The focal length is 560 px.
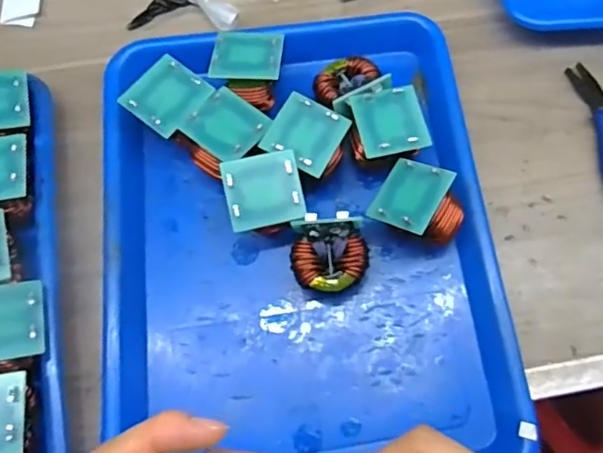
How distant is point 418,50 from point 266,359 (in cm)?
25.1

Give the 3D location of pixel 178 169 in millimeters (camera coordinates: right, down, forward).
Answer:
(-86, -41, 417)

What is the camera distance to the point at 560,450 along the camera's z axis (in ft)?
2.85

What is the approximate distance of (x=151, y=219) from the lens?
40.2 cm

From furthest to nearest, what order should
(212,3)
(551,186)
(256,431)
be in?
(212,3)
(551,186)
(256,431)

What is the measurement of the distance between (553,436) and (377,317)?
2.223 ft

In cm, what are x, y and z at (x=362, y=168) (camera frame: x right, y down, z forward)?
(4.6, -4.2, 40.9)

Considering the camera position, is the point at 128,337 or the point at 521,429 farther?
the point at 128,337

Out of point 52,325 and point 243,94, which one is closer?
point 52,325

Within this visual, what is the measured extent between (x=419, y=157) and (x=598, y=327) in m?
0.17

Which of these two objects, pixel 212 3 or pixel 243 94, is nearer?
pixel 243 94

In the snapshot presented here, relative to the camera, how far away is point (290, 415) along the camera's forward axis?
14.04 inches

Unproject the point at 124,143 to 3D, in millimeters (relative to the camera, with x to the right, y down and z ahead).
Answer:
(-120, -58, 406)

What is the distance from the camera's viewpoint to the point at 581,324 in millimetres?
355

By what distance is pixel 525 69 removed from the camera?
1.395 ft

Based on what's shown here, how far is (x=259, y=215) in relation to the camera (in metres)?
0.36

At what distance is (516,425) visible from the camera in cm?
31.8

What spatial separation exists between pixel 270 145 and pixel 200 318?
0.403 feet

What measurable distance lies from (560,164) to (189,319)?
0.29 metres

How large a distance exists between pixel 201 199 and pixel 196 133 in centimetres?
5.2

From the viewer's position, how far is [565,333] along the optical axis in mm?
355

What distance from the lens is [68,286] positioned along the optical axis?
15.69 inches

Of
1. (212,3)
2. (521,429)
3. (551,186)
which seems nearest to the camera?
(521,429)
